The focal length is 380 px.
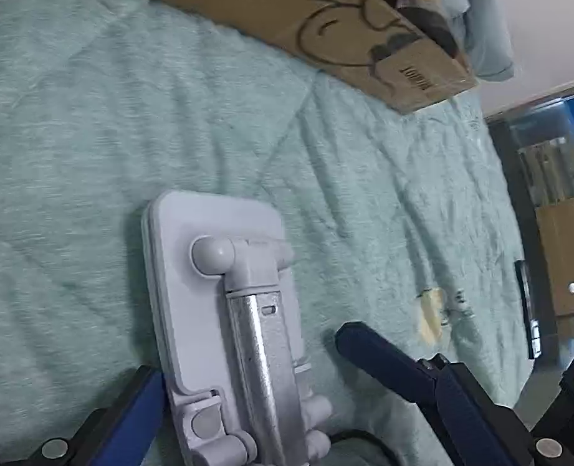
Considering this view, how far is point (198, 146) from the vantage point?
17.2 centimetres

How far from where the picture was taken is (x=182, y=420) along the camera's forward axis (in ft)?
0.358

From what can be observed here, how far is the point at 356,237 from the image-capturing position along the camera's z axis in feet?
0.791

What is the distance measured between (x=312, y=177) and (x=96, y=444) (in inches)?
7.21

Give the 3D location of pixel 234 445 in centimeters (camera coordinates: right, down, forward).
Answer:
(-1.8, 6.9, 11.2)

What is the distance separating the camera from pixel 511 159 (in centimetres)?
264.6

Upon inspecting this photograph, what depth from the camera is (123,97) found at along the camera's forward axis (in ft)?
0.487

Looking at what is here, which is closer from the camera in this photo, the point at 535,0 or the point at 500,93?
the point at 535,0

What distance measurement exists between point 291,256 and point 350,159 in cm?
13.0

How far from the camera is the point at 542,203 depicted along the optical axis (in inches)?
97.27

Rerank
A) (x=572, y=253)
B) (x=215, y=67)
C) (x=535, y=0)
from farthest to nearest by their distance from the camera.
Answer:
(x=572, y=253)
(x=535, y=0)
(x=215, y=67)

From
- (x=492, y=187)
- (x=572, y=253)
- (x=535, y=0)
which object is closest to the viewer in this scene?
(x=492, y=187)

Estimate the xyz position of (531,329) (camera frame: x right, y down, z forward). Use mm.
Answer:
(443, 169, 580)

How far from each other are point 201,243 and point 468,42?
80.8cm

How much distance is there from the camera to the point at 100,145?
13.6cm

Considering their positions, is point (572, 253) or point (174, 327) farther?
point (572, 253)

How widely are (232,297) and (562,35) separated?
248.2cm

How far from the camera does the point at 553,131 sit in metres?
2.390

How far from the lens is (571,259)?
228.4cm

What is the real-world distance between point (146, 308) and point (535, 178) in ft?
10.225

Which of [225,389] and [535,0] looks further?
[535,0]

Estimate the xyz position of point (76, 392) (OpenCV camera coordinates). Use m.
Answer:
(-0.072, 0.052, 0.107)

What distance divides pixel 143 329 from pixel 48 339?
0.123ft
